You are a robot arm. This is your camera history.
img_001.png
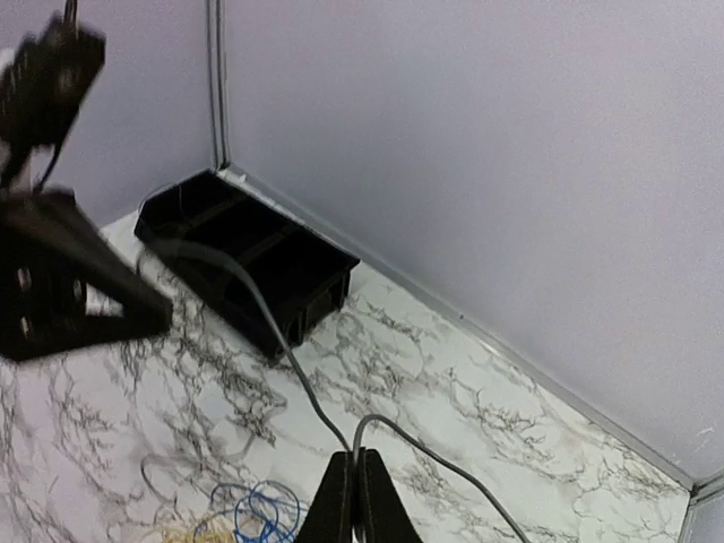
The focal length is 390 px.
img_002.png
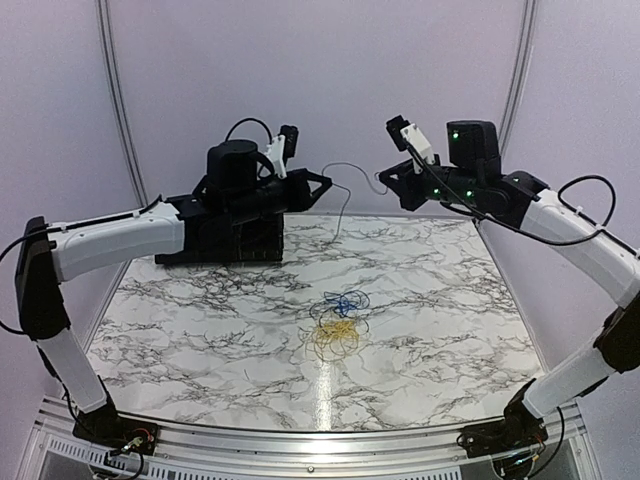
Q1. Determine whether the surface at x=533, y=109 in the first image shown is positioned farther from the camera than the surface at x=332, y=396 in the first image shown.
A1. No.

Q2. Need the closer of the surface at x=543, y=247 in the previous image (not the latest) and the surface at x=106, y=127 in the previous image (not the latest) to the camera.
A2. The surface at x=543, y=247 in the previous image (not the latest).

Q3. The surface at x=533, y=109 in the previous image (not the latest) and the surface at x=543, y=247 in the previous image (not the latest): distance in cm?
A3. Around 18 cm.

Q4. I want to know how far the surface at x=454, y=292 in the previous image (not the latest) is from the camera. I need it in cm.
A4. Around 61 cm.

